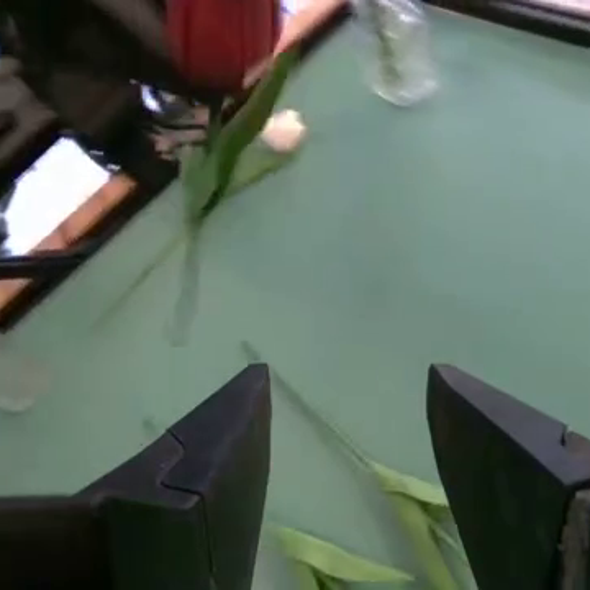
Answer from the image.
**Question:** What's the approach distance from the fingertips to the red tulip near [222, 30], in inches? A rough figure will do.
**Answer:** 3 in forward.

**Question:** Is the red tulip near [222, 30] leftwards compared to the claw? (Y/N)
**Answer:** Y

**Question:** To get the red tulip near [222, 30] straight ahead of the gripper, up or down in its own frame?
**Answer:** Up.

